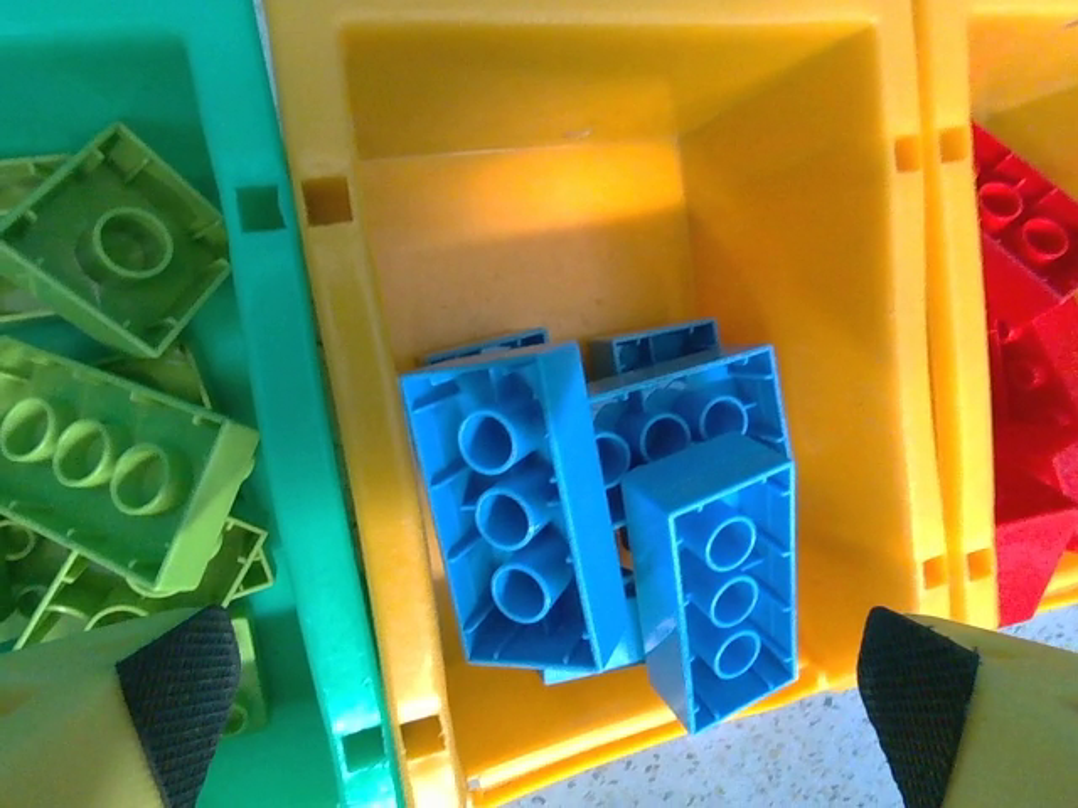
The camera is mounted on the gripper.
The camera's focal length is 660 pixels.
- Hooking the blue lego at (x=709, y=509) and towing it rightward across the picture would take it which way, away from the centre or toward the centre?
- Away from the centre
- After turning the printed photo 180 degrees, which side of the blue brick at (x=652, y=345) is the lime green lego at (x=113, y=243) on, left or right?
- Right
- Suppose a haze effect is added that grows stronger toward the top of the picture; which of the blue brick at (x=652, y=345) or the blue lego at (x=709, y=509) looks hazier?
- The blue brick
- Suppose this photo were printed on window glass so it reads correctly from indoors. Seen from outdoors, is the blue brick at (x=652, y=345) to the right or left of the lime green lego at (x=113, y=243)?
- Left
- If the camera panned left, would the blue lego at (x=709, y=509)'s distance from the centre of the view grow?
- Yes
